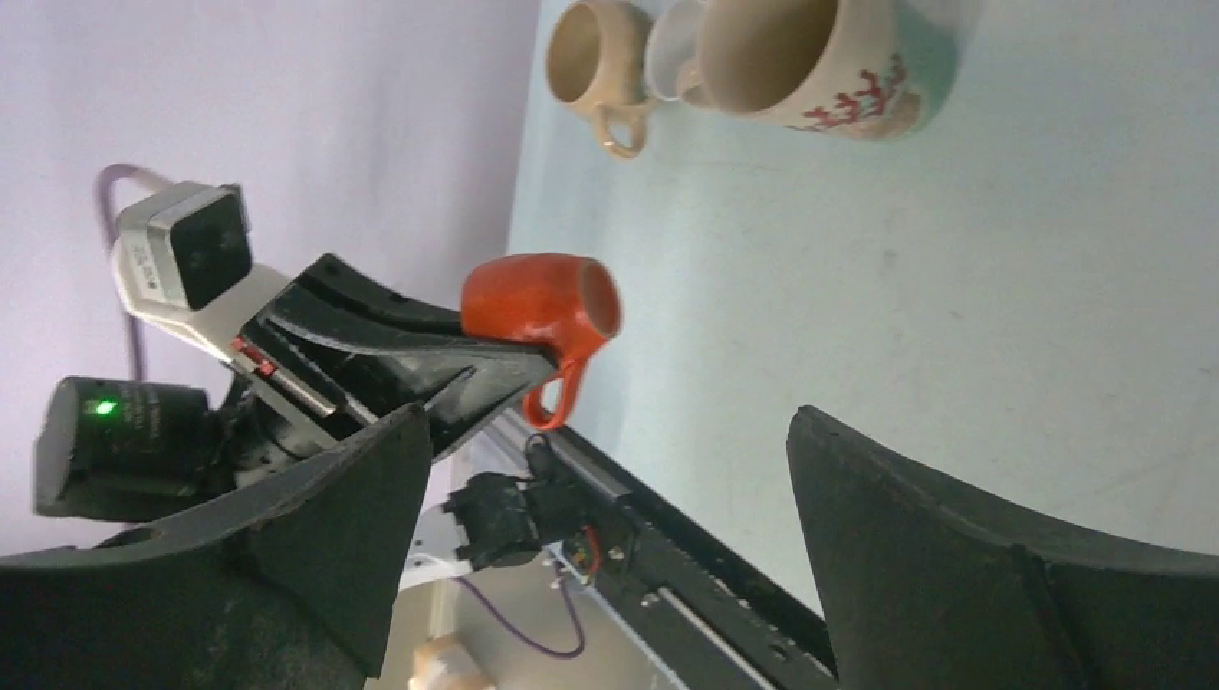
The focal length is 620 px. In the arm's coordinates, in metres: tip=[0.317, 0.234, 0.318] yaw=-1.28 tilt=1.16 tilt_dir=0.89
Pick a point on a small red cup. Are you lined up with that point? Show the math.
Small red cup: at (539, 298)
Spot straight below the gripper: (1050, 365)
Offset right in the image: about -0.108 m
Offset up in the image: about 0.032 m
Image right, in the arm's axes = (cos(yaw), sin(yaw)) = (cos(-1.28), sin(-1.28)) = (0.287, -0.958)
Image up, in the arm's axes = (-sin(yaw), cos(yaw)) = (0.958, 0.287)
Move = offset right * image right + offset up * image up = -0.108 * (0.287, -0.958) + 0.032 * (0.958, 0.287) = (0.000, 0.113) m
Goal = tip + move = (0.317, 0.234) + (0.000, 0.113) = (0.317, 0.347) m
Length of the move = sqrt(0.000^2 + 0.113^2) = 0.113 m
Lined up (within 0.02 m)? 0.113 >= 0.02, so no
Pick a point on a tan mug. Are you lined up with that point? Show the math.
Tan mug: at (764, 58)
Spot straight below the gripper: (1050, 365)
Offset right in the image: about -0.109 m
Offset up in the image: about 0.173 m
Image right, in the arm's axes = (cos(yaw), sin(yaw)) = (cos(-1.28), sin(-1.28)) = (0.287, -0.958)
Image up, in the arm's axes = (-sin(yaw), cos(yaw)) = (0.958, 0.287)
Move = offset right * image right + offset up * image up = -0.109 * (0.287, -0.958) + 0.173 * (0.958, 0.287) = (0.134, 0.154) m
Goal = tip + move = (0.317, 0.234) + (0.134, 0.154) = (0.451, 0.388) m
Length of the move = sqrt(0.134^2 + 0.154^2) = 0.204 m
Lined up (within 0.02 m)? 0.204 >= 0.02, so no
